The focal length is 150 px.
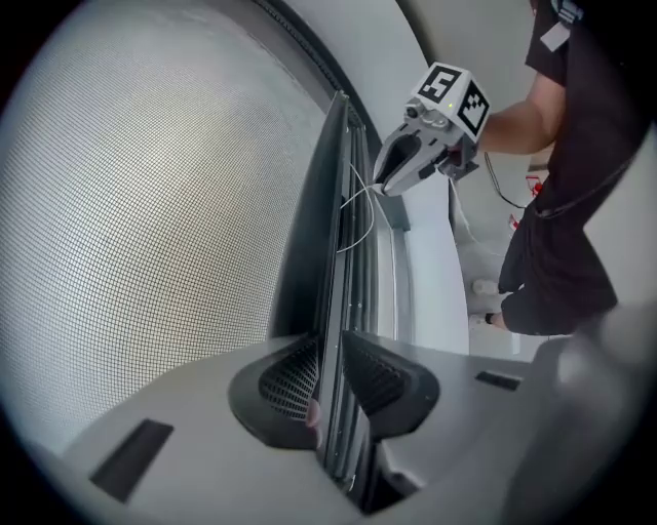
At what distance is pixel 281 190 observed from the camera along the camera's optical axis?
0.205 m

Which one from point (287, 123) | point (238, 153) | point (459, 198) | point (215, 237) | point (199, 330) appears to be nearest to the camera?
point (199, 330)

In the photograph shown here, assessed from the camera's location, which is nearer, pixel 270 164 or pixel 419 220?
pixel 270 164

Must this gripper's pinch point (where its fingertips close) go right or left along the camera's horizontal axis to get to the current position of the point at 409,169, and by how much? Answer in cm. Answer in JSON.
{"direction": "right", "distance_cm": 9.4}

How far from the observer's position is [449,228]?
2.516 ft

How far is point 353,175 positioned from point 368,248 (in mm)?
168

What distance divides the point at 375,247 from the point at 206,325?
0.240 meters

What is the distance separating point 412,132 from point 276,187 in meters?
0.209

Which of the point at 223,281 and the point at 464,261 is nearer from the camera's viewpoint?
the point at 223,281

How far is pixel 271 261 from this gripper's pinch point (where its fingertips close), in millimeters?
112

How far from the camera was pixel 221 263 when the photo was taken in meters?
0.128

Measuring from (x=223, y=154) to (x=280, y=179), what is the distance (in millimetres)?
87

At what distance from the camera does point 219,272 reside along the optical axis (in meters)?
0.125

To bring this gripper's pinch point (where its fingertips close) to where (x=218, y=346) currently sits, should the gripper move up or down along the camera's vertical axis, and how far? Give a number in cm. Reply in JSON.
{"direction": "down", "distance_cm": 2.3}

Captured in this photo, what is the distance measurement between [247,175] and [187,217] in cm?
8.9

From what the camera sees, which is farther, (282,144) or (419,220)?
(419,220)

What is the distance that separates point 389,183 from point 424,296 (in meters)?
0.744

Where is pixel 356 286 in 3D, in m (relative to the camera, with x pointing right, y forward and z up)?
(0.037, 0.201, -0.035)

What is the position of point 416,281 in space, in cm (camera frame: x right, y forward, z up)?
(48.2, 78.0, -11.7)

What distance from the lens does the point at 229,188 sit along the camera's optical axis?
14.0cm

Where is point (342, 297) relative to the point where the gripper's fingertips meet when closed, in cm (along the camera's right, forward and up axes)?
(1.0, 8.4, 0.5)

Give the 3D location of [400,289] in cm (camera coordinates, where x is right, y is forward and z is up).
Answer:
(39.0, 78.2, -15.9)

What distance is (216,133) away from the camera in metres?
0.123

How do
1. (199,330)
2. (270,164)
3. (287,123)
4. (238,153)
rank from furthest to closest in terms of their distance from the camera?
1. (287,123)
2. (270,164)
3. (238,153)
4. (199,330)

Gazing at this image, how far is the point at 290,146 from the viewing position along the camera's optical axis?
23.0cm

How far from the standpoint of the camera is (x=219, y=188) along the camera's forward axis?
130 mm

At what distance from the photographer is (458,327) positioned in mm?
570
